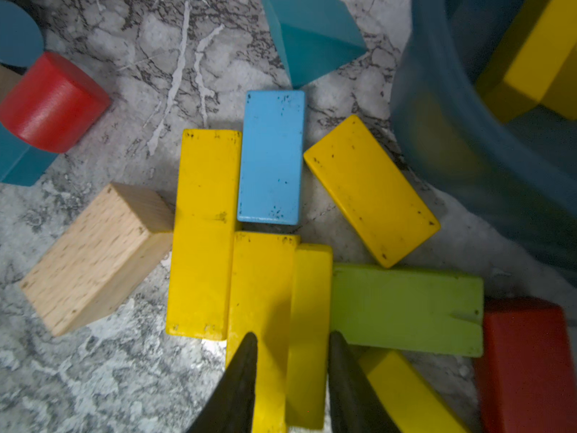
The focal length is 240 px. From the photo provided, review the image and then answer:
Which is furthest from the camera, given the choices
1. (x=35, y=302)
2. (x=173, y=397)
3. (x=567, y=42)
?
(x=173, y=397)

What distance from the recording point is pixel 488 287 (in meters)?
0.110

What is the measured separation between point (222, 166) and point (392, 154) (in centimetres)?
8.3

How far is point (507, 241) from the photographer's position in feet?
0.359

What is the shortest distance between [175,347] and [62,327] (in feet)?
0.159

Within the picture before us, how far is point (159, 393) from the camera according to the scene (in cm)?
13.0

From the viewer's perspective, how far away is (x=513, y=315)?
0.095 m

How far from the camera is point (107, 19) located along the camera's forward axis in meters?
0.143

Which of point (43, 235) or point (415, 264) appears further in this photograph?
point (43, 235)

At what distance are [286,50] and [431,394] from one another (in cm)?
14.4

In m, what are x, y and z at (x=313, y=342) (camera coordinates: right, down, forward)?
(0.010, 0.044, 0.092)

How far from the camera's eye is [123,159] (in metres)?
0.138

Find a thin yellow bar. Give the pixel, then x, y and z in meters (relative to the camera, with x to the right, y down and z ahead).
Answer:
(309,300), at (0.008, 0.030, 0.094)

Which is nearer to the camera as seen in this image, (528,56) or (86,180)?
(528,56)

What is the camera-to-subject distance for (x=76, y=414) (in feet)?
0.444

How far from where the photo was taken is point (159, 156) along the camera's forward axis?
0.136 metres

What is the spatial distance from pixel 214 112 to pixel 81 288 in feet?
0.324

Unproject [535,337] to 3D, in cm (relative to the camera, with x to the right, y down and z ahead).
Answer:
(9.6, 4.4, 9.4)
